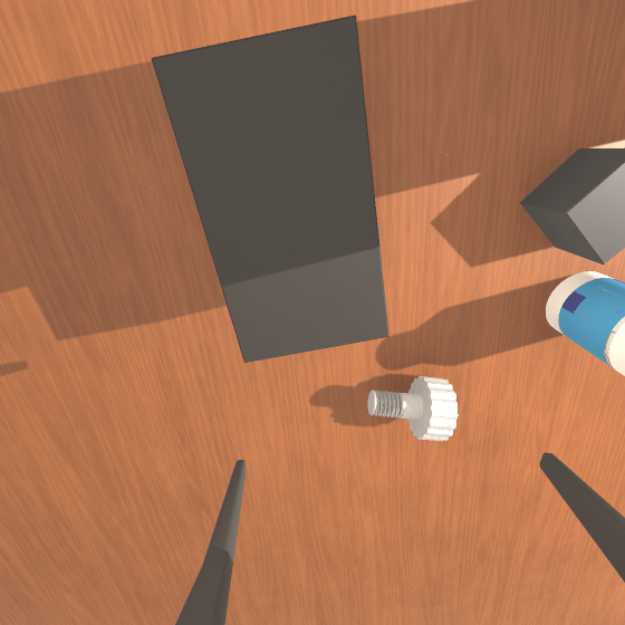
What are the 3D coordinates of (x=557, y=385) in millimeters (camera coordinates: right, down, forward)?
(212, 63, 308)

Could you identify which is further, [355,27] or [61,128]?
[61,128]

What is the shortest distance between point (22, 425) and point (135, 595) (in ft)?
0.821

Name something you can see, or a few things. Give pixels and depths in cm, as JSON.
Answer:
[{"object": "block", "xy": [584, 204], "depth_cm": 20.0}, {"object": "box", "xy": [284, 183], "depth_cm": 14.0}, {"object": "bolt", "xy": [421, 407], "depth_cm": 27.1}]

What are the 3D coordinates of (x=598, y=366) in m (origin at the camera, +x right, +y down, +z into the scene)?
(0.243, 0.046, 0.302)

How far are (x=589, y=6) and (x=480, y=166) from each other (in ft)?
0.313

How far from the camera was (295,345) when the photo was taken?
0.556 ft

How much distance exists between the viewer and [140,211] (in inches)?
9.18

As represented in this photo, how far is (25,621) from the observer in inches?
16.21

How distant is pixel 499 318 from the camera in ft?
0.914

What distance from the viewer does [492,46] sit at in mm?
205

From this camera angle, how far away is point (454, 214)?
244mm

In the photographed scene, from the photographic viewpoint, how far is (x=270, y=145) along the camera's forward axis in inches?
5.27

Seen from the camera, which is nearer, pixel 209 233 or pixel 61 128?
pixel 209 233

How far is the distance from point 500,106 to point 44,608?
0.651 m

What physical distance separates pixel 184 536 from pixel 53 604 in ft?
0.633

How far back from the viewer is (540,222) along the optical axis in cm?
24.0

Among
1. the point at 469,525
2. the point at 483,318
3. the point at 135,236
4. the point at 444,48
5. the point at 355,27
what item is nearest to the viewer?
the point at 355,27
